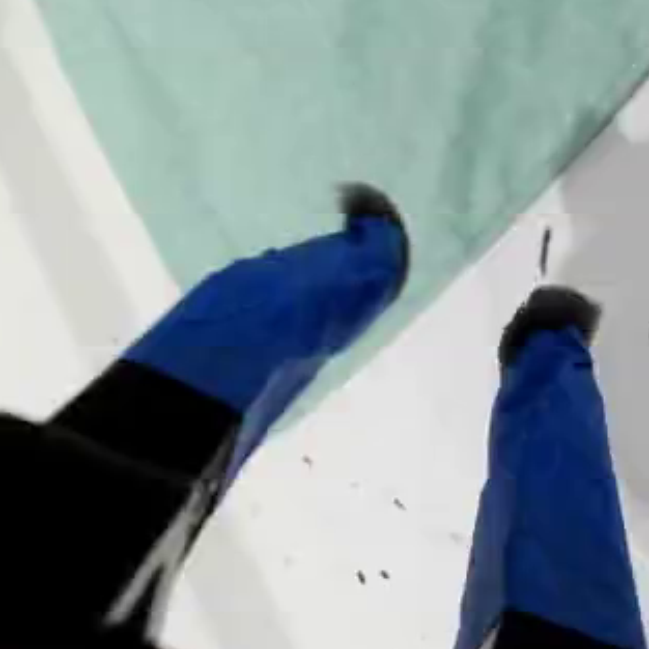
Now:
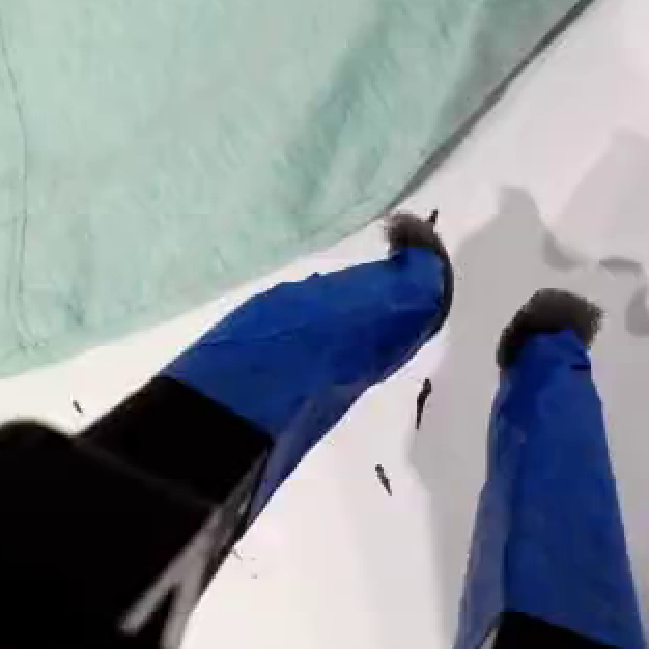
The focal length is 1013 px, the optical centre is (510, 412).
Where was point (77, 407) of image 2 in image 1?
[307, 471]
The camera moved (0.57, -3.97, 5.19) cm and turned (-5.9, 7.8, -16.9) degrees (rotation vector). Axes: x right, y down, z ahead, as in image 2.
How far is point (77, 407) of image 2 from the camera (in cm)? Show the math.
Same point in image 1: (307, 471)
Lens distortion: small
Corrected for the turn = (307, 471) rotated by (5.9, -7.8, 16.9) degrees = (167, 283)
Parallax in y = 283 - 407 = -124 px
Pixels from centre = 283 - 412 = -129 px
Depth = (focal length * move down - pixels from centre * move ahead) / parallax = (1013 * (-3.97) - (-129) * 5.19) / (-124) = (-4021.61 - (-669.51)) / (-124) = -3352.1 / (-124) = 27.0 cm
